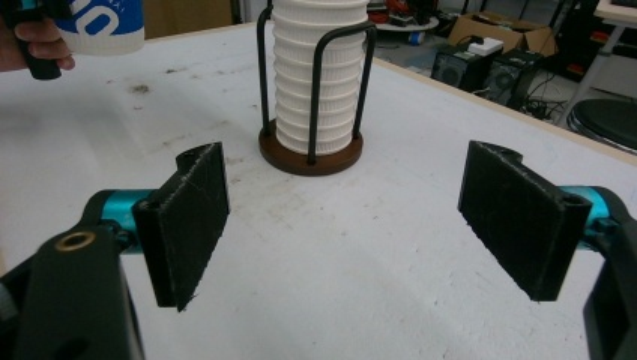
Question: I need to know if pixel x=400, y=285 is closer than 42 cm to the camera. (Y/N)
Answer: Y

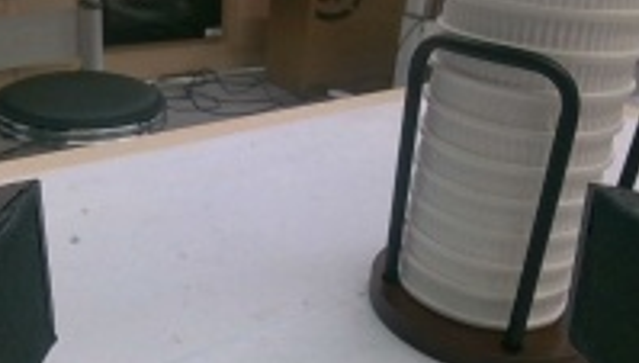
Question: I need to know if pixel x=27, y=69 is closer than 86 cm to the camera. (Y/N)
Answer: N

